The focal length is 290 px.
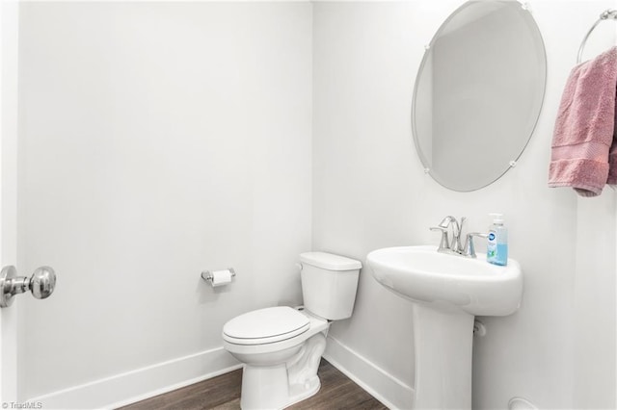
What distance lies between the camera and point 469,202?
1202mm

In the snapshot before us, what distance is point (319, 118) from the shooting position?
206 centimetres

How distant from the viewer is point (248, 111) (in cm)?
187

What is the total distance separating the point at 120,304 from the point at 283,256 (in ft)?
3.14

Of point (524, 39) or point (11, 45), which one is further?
point (524, 39)

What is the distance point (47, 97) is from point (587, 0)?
2.10 m

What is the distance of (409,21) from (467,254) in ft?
3.73

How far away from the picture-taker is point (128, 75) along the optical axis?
1.52 meters

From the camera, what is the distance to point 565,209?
3.09 feet

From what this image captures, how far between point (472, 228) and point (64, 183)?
184cm

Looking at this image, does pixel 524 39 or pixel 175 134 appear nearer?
pixel 524 39

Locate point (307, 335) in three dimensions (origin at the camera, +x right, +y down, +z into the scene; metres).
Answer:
(-0.01, 0.66, 1.50)

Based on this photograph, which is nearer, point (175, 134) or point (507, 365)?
point (507, 365)

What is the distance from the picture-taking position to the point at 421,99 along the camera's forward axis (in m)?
1.39

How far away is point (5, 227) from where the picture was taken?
0.54m

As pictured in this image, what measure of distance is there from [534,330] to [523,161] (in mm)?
595

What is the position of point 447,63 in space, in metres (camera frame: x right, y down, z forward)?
(0.61, -0.63, 1.30)

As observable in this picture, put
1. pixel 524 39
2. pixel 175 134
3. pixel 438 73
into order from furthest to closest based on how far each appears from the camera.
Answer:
pixel 175 134
pixel 438 73
pixel 524 39

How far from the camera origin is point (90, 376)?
57.0 inches

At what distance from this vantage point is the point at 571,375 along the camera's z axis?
935 mm

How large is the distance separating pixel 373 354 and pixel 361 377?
0.18 meters

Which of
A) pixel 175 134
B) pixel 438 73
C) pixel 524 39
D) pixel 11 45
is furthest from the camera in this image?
pixel 175 134

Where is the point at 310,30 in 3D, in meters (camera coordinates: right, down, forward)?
(0.02, -1.26, 2.11)
